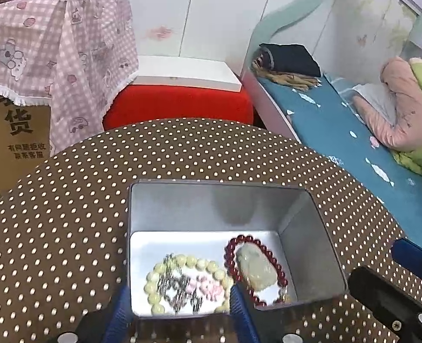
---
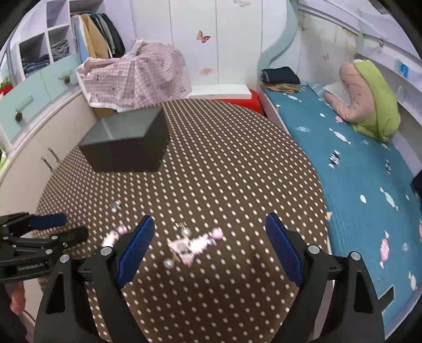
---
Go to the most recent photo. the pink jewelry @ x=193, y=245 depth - 167 millimeters.
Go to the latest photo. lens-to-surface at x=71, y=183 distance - 255 millimeters.
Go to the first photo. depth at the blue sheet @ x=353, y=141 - 1133 millimeters.
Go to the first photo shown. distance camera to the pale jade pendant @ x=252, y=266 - 222 millimeters.
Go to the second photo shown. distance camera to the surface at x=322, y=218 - 173 millimeters.
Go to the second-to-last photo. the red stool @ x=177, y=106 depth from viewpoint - 1262 millimeters.
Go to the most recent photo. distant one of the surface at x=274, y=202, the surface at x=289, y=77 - The surface at x=289, y=77.
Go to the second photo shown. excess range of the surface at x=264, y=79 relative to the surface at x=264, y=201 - 968 millimeters.
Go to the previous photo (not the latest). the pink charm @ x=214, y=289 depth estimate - 202 millimeters.
